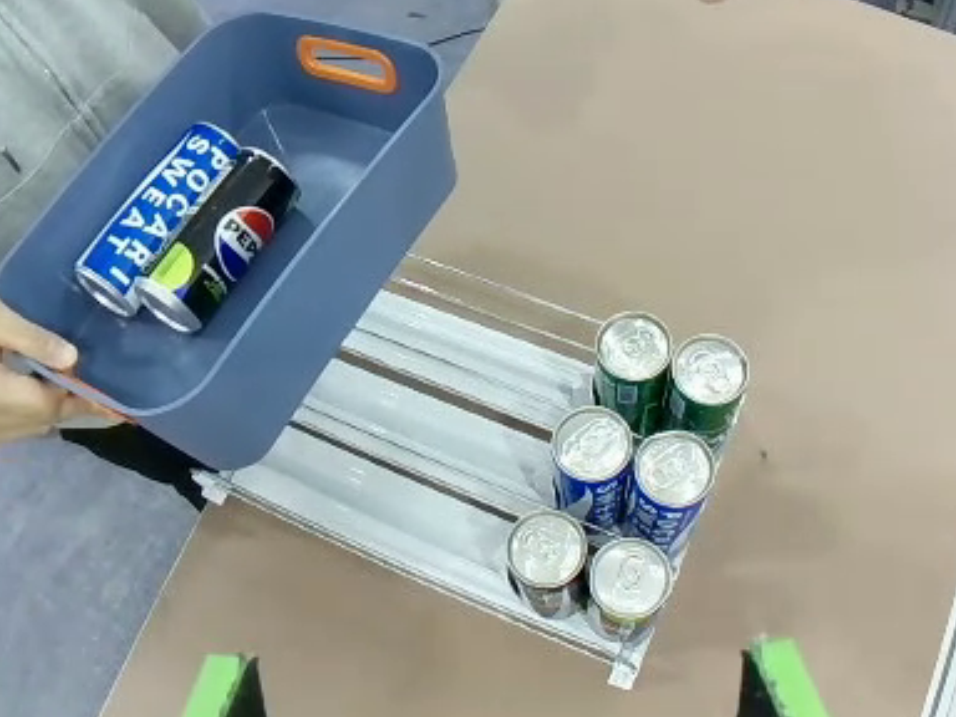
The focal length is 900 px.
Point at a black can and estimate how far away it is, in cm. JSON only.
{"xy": [242, 215], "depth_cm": 52.5}
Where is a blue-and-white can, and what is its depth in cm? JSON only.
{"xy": [192, 168], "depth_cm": 54.2}
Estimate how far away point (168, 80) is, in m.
0.543
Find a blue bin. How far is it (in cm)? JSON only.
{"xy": [342, 103], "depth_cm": 59.9}
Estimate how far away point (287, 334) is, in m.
0.481
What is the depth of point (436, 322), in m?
0.769
